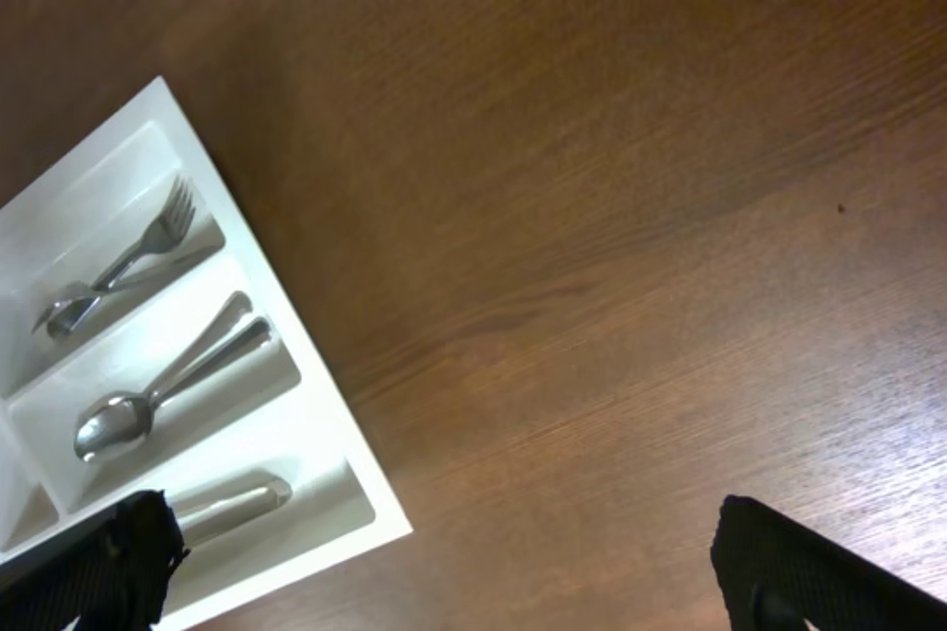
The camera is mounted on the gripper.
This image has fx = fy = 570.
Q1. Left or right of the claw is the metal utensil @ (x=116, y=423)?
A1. Left

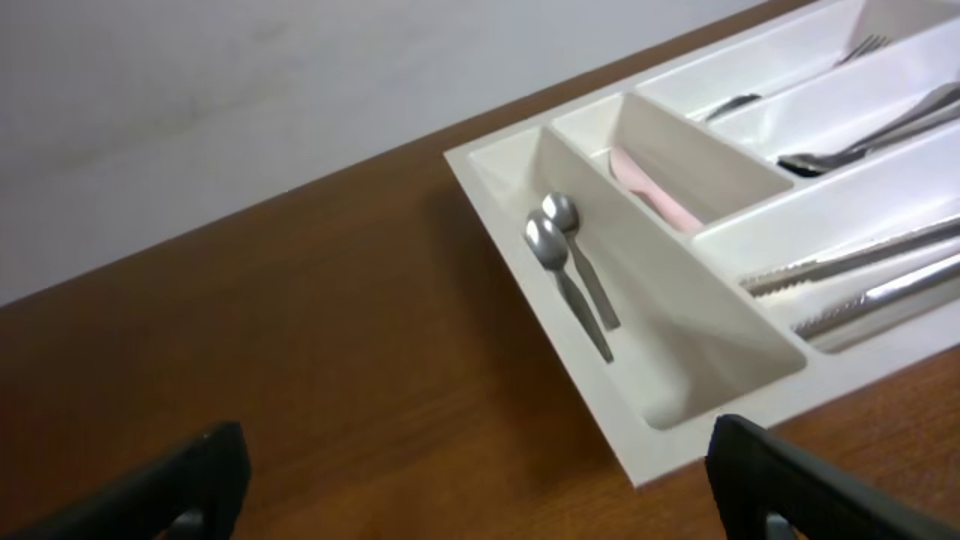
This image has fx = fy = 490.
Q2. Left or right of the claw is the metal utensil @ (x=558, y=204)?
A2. Right

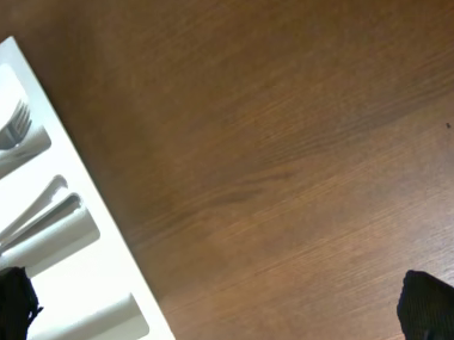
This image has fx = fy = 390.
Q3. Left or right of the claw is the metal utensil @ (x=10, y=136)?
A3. Left

